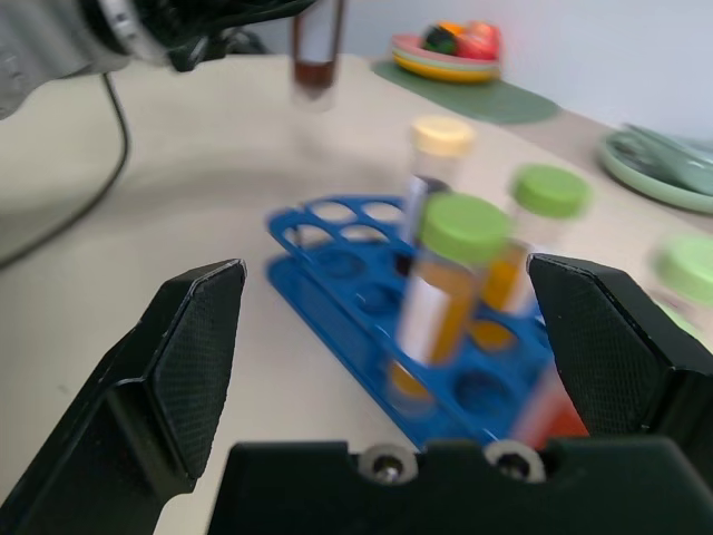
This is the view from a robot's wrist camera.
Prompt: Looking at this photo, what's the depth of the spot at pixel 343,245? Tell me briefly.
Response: The range from the camera to the spot at pixel 343,245 is 27.8 cm.

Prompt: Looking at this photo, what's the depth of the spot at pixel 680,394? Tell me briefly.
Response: The range from the camera to the spot at pixel 680,394 is 6.1 cm.

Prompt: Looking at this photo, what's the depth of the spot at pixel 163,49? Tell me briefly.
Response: The range from the camera to the spot at pixel 163,49 is 23.9 cm.

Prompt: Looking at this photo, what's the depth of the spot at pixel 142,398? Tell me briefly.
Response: The range from the camera to the spot at pixel 142,398 is 6.1 cm.

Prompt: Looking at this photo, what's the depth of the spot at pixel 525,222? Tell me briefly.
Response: The range from the camera to the spot at pixel 525,222 is 24.7 cm.

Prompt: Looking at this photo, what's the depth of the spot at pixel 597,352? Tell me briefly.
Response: The range from the camera to the spot at pixel 597,352 is 7.7 cm.

